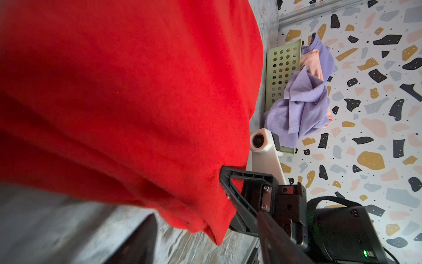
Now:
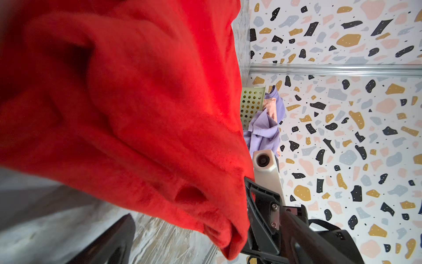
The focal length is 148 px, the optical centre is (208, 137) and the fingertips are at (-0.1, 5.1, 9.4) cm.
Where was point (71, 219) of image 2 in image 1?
[88, 223]
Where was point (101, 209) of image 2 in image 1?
[119, 210]
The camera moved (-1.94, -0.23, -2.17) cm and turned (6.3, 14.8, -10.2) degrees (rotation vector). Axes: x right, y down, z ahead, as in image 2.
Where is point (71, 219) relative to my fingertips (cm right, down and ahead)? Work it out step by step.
In image 1: (88, 223)
Lens distortion: small
With the camera's turn undone = (88, 223) rotated by (-6.3, -14.8, 10.2) degrees = (-35, 245)
Shift in x = -35 - 71 = -106 px
Pixels from centre = -35 - 208 = -243 px
Depth = (focal length · move right - pixels from centre · move ahead) / shift = (148 · (-1.94) - (-243) · (-2.17)) / (-106) = (-287.12 - 527.31) / (-106) = -814.43 / (-106) = 7.7 cm
Right of the camera ≈ -7.1 cm
Down from the camera ≈ 4.0 cm
Offset = (right, down, depth) - fingertips = (-7.1, 4.0, 7.7) - (-0.1, 5.1, 9.4) = (-7.0, -1.1, -1.7) cm
Would closing now pinch that exact spot? no
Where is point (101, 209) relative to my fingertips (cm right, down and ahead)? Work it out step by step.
In image 1: (119, 210)
Lens distortion: small
With the camera's turn undone = (119, 210) rotated by (-6.3, -14.8, 10.2) degrees = (27, 227)
Shift in x = 27 - 101 = -74 px
Pixels from centre = 27 - 208 = -181 px
Depth = (focal length · move right - pixels from centre · move ahead) / shift = (148 · (-1.94) - (-181) · (-2.17)) / (-74) = (-287.12 - 392.77) / (-74) = -679.89 / (-74) = 9.2 cm
Right of the camera ≈ -6.7 cm
Down from the camera ≈ 4.2 cm
Offset = (right, down, depth) - fingertips = (-6.7, 4.2, 9.2) - (-0.1, 5.1, 9.4) = (-6.6, -0.9, -0.2) cm
Would closing now pinch that exact spot? no
